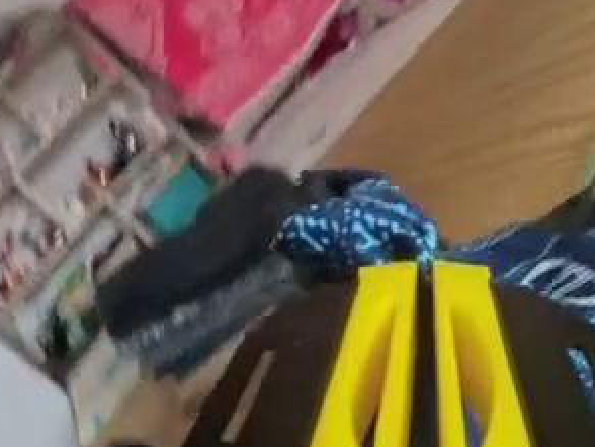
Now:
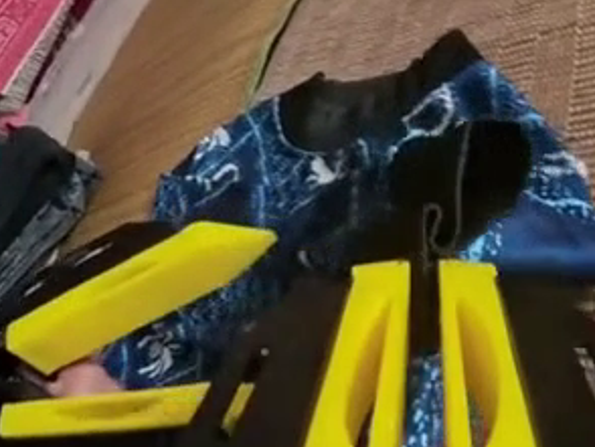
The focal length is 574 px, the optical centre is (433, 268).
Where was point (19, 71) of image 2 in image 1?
[243, 111]
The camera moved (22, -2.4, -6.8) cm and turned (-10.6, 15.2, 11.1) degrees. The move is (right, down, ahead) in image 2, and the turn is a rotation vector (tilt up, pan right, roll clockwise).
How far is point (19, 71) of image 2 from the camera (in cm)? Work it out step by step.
Match in image 1: (243, 111)
Lens distortion: too large to triangulate
Estimated depth ≈ 213.7 cm
